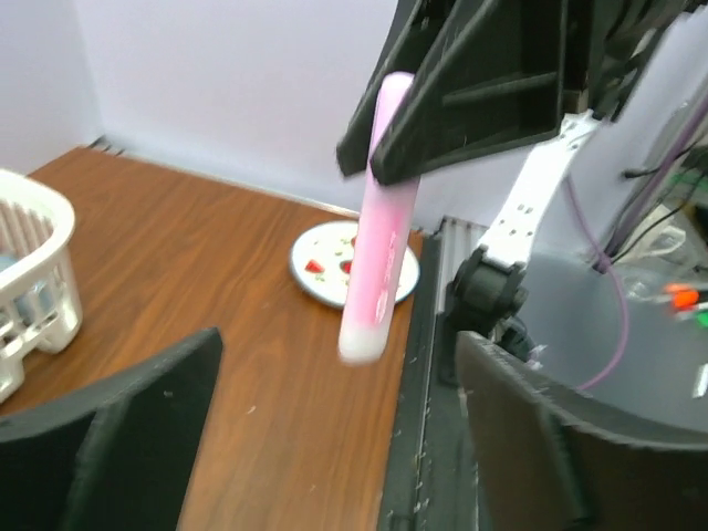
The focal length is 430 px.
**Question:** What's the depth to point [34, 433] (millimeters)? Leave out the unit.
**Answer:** 66

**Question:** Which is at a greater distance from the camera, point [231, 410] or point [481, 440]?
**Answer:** point [231, 410]

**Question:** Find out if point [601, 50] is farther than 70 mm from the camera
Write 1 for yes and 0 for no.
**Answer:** 1

